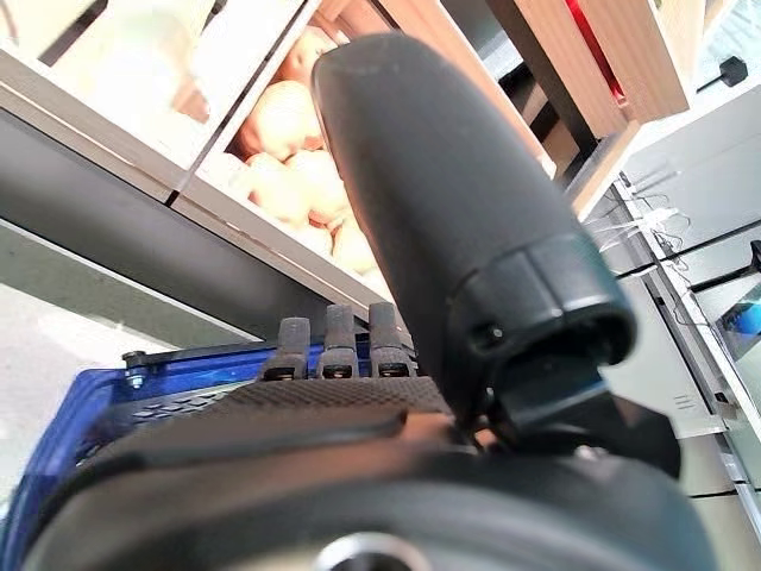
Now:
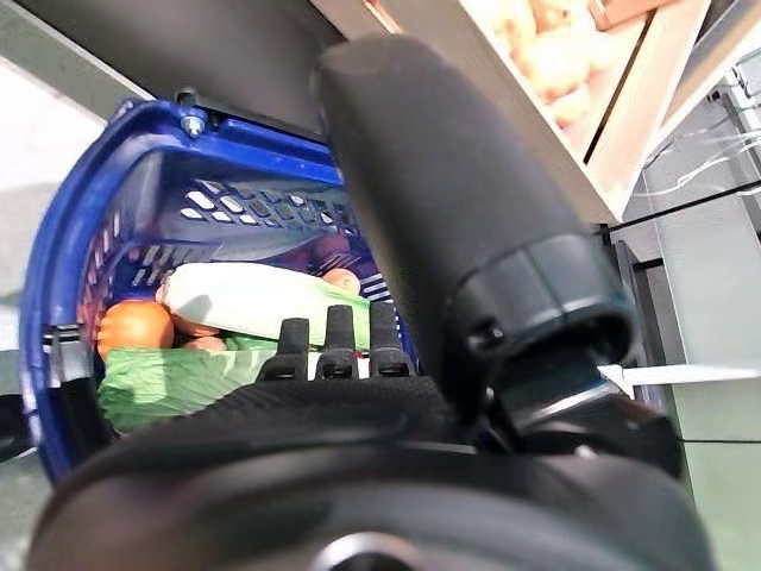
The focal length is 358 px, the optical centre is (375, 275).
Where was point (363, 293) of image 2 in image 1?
hidden
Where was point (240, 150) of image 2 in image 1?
[177, 381]
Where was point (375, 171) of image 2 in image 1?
on the gripper
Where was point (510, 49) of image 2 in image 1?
hidden
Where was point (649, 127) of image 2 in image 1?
hidden
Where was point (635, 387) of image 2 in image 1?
hidden
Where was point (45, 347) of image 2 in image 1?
out of view
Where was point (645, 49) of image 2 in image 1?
hidden
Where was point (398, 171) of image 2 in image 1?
on the gripper
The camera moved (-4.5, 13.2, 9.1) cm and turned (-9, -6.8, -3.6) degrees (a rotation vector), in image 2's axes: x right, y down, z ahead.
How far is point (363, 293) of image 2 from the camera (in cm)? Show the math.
Same point in image 1: hidden, so can't triangulate
Depth ≈ 56.8 cm
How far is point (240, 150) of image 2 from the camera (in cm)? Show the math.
Same point in image 1: (177, 381)
Lens distortion: small
Without the rotation = (177, 381) rotated by (9, 6.8, 3.6) degrees = (230, 308)
Parallax in y = 308 - 150 = 158 px
Pixels from centre = 308 - 275 = 33 px
Depth = (focal length * move down - pixels from centre * move ahead) / parallax = (358 * 13.2 - 33 * 9.1) / 158 = (4725.6 - 300.3) / 158 = 4425.3 / 158 = 28.0 cm
